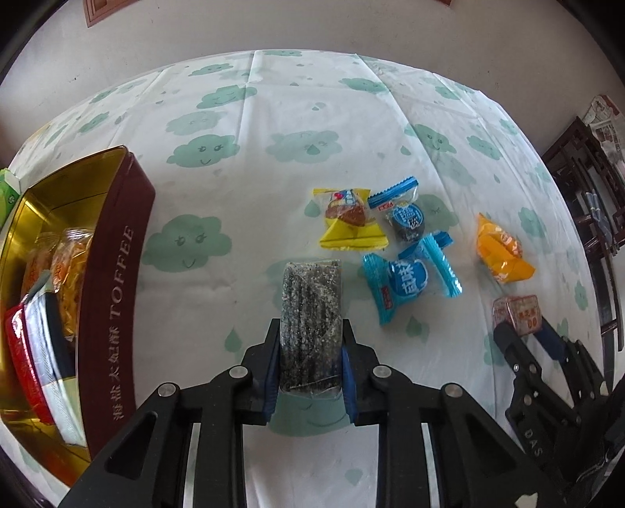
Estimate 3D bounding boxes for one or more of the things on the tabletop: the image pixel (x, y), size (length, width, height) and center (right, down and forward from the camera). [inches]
yellow wrapped candy: [350, 224], [2.1, 1.6, 0.9], [0.9, -1.0, 6.1] in

